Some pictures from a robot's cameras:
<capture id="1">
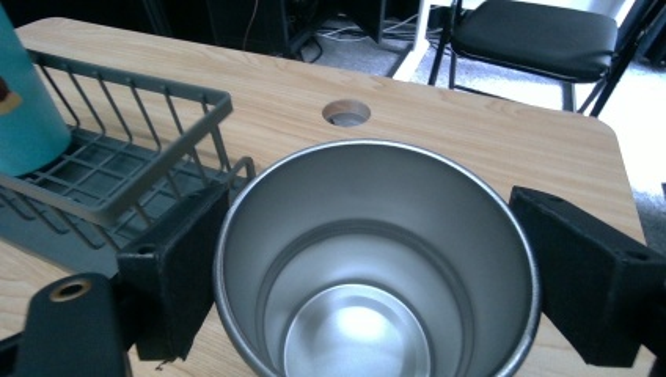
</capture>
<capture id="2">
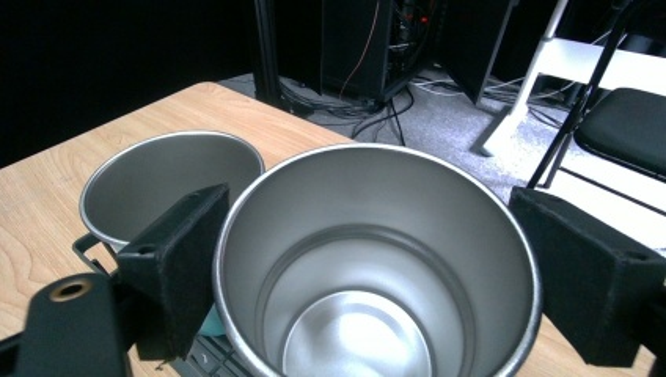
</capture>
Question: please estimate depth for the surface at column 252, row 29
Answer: Approx. 139.6 cm

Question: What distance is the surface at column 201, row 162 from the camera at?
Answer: Approx. 20.7 cm

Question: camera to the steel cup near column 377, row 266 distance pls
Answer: Approx. 11.8 cm

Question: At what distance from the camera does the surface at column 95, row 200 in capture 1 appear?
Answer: Approx. 21.9 cm

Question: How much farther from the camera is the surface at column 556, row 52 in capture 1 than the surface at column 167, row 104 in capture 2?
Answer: 25.3 cm

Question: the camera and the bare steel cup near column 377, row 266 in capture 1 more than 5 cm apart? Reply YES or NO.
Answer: YES

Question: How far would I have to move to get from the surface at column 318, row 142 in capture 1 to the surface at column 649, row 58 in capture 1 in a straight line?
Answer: Approx. 217.0 cm

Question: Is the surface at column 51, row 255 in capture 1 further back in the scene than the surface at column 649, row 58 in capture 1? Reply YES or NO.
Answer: NO

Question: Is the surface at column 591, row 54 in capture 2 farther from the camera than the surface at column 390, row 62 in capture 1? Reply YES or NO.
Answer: NO

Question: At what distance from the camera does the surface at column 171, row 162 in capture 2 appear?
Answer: Approx. 20.2 cm

